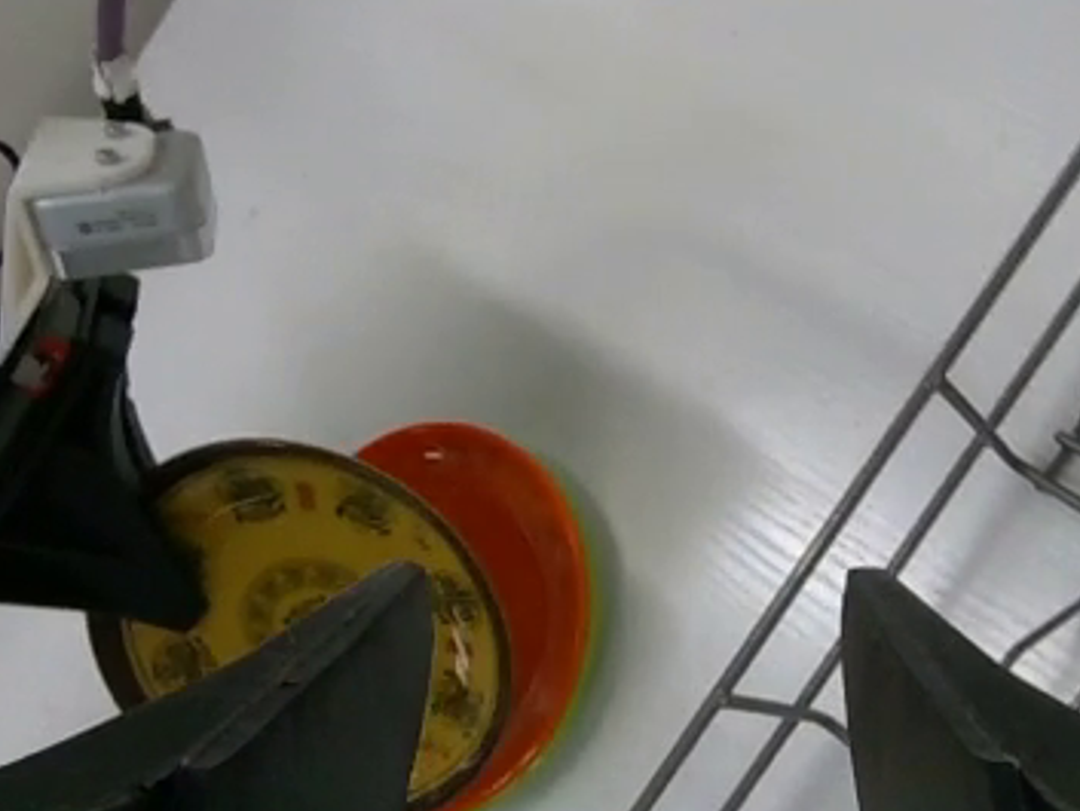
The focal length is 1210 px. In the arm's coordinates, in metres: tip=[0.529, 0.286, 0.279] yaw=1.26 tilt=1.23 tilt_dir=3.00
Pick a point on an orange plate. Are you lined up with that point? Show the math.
Orange plate: pixel (552, 555)
Going straight down, the gripper lands at: (1035, 737)
Gap right in the image ≈ -0.162 m
Gap up in the image ≈ 0.069 m
Image right, in the arm's axes = (cos(yaw), sin(yaw)) = (cos(1.26), sin(1.26)) = (0.306, 0.952)
Image up, in the arm's axes = (-sin(yaw), cos(yaw)) = (-0.952, 0.306)
Move = gap right · image right + gap up · image up = -0.162 · (0.306, 0.952) + 0.069 · (-0.952, 0.306) = (-0.115, -0.133) m
Target = tip + move = (0.529, 0.286) + (-0.115, -0.133) = (0.414, 0.153) m
Distance to move = √((-0.115)² + (-0.133)²) = 0.176 m
Lined up (within 0.02 m)? 0.176 ≥ 0.02, so no
